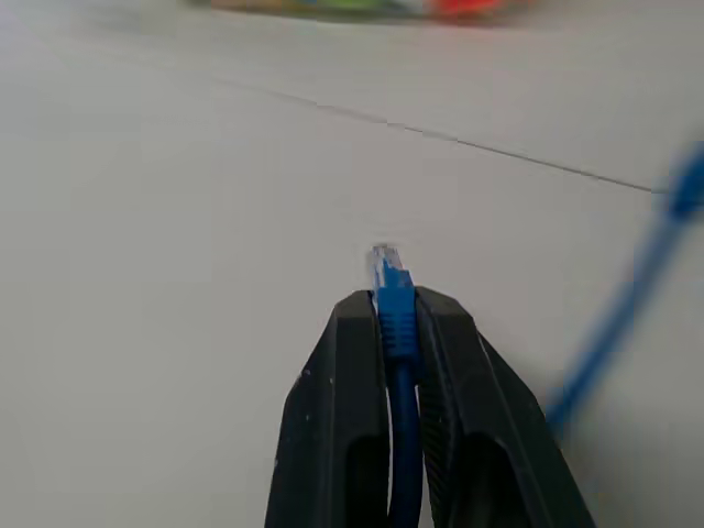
<question>Report the point-to-point distance between point column 433, row 304 and point column 466, row 371. Use centimetres.</question>
<answer>1.8</answer>
<question>Depth to point column 348, row 323, please. Use centimetres.</question>
<answer>7.7</answer>
<question>Estimate the distance between the camera and point column 428, row 340. Use centimetres.</question>
<answer>7.5</answer>
<question>What's the distance between point column 356, row 338 and point column 472, row 333? Use centimetres.</question>
<answer>2.0</answer>
<question>Point column 466, row 371 is how far from the camera? Use centimetres.</question>
<answer>6.6</answer>
<question>Point column 540, row 439 — depth? Use centimetres.</question>
<answer>6.0</answer>
